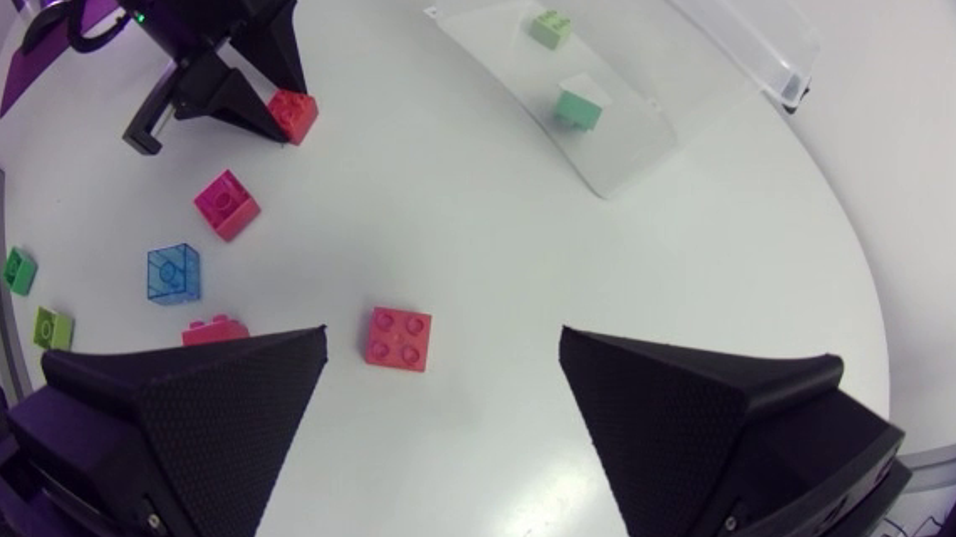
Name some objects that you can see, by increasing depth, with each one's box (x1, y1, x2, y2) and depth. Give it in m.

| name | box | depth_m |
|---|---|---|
| pink toy brick | [181, 315, 250, 346] | 0.173 |
| blue translucent toy brick | [148, 243, 201, 305] | 0.187 |
| pink toy brick | [366, 307, 431, 373] | 0.196 |
| pink toy brick | [195, 169, 260, 242] | 0.206 |
| teal toy brick | [555, 74, 612, 131] | 0.253 |
| light green toy brick | [530, 10, 572, 50] | 0.310 |

